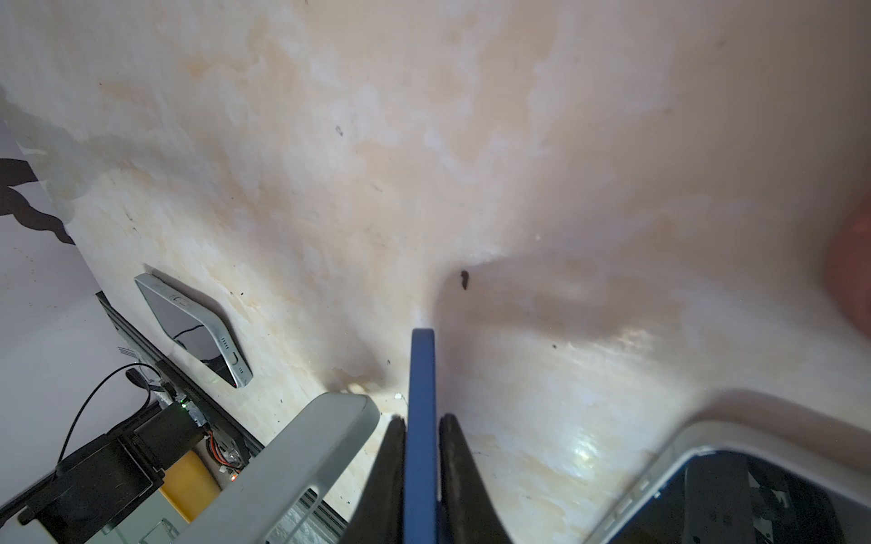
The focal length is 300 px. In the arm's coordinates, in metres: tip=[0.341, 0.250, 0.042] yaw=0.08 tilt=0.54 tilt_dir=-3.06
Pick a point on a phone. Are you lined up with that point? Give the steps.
Phone: pixel (192, 323)
Going straight down, the gripper lands at: (469, 365)
Gap right in the picture ~ -0.242 m
Gap up in the picture ~ -0.070 m, ignoring height (the point only appears above the landing spot because of the viewpoint)
Picture right, in the arm's axes = (cos(yaw), sin(yaw)) = (cos(0.08), sin(0.08)) = (0.997, 0.080)
Picture up, in the arm's axes = (-sin(yaw), cos(yaw)) = (-0.080, 0.997)
Move = gap right * picture right + gap up * picture up = -0.242 * (0.997, 0.080) + (-0.070) * (-0.080, 0.997) = (-0.236, -0.089) m
Target = tip + move = (0.341, 0.250) + (-0.236, -0.089) = (0.105, 0.161) m
Length of the move = sqrt((-0.236)**2 + (-0.089)**2) = 0.252 m
Lined up (within 0.02 m)? 0.252 >= 0.02, so no
